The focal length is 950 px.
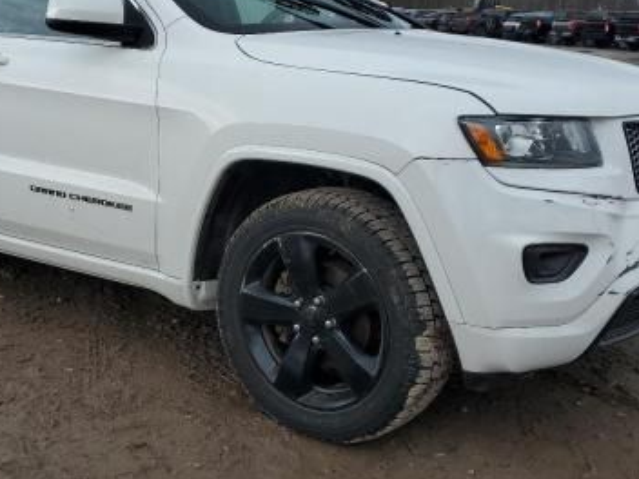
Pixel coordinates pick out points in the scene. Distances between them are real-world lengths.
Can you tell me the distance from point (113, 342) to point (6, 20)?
144 cm

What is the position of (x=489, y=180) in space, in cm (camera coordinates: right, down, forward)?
(47, -17, 272)

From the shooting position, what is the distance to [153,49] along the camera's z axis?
3.37 meters

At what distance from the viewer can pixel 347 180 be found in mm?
3197

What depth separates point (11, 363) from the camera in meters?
3.75

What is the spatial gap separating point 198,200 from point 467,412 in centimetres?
124

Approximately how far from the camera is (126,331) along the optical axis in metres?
4.16

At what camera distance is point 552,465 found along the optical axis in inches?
126

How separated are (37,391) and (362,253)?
142cm

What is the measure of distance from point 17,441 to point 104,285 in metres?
1.65

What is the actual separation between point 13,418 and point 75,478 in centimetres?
49

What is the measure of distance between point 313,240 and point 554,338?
78 cm

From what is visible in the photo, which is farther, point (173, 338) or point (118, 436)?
point (173, 338)

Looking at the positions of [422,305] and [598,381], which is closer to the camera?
[422,305]

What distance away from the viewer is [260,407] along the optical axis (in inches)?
131

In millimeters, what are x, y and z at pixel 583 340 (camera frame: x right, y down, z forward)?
(762, 289, 2869)

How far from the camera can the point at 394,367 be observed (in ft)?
9.66

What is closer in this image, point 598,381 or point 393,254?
point 393,254

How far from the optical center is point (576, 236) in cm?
276

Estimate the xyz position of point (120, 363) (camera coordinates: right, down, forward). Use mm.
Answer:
(-800, 500, 3809)

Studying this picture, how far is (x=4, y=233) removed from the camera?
3.97 meters
